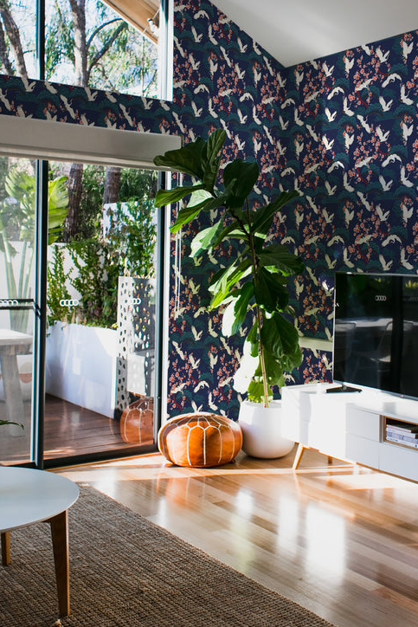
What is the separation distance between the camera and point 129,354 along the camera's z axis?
531 cm

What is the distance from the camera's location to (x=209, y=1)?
211 inches

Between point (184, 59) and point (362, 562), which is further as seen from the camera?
point (184, 59)

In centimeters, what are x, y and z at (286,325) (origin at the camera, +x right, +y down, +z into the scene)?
(50, 7, 503)

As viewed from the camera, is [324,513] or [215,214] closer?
[324,513]

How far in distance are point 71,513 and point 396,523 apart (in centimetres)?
166

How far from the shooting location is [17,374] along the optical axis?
16.3 ft

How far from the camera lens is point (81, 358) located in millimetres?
5124

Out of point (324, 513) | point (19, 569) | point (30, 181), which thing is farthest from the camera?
point (30, 181)

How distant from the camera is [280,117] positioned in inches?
228

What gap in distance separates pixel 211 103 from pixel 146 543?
10.1 feet

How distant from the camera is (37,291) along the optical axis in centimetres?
492

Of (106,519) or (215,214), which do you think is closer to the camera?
(106,519)

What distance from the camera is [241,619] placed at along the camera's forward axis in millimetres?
2925

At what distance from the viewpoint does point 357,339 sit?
4.83 metres

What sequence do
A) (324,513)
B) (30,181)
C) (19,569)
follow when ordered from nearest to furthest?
(19,569), (324,513), (30,181)

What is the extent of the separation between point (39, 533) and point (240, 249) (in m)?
2.55

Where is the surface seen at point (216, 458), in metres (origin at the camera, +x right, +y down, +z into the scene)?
(0.05, 0.92, 5.03)

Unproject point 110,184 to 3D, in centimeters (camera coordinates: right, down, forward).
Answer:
(-65, -85, 514)

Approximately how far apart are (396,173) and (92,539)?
2785 mm

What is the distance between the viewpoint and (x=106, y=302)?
205 inches

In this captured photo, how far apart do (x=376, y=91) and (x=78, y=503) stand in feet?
10.1

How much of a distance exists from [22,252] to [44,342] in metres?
0.58
